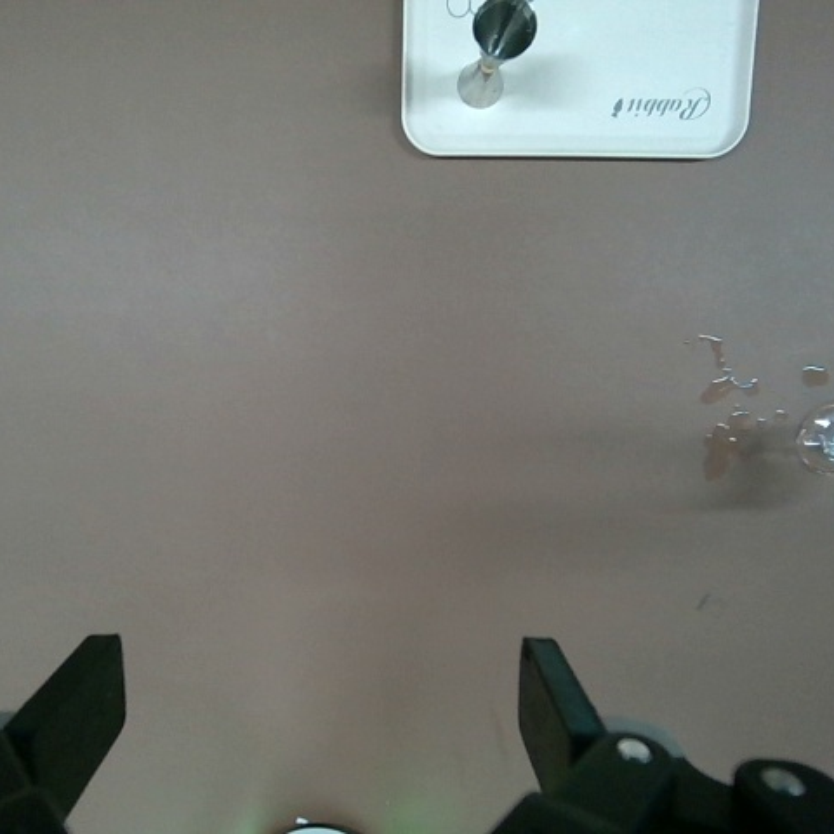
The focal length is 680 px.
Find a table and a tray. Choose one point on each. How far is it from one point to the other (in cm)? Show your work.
Table: at (318, 697), depth ≈ 68.3 cm
Tray: at (584, 79), depth ≈ 59.6 cm
Gap in the image plane ≈ 63.4 cm
Depth gap = 68.3 - 59.6 = 8.7 cm
Distance = √(gap in the image plane² + depth gap²) = √(63.4² + 8.7²) = 64.0 cm
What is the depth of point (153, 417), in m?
0.648
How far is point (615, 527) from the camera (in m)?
0.653
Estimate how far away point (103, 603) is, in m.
0.675
